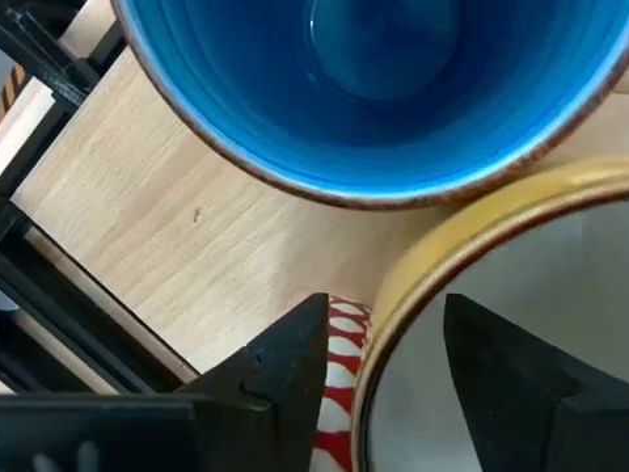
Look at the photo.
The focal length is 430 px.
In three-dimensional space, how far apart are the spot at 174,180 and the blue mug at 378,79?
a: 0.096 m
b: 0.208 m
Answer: a
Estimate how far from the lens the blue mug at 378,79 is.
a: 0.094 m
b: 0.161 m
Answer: b
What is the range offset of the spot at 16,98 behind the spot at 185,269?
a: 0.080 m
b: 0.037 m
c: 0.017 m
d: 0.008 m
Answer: b
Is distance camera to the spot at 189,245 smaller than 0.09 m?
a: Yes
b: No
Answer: b
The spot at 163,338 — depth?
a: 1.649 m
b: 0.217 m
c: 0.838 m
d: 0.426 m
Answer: b
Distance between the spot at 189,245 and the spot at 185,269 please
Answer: 0.012 m
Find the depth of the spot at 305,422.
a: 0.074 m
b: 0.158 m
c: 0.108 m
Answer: a
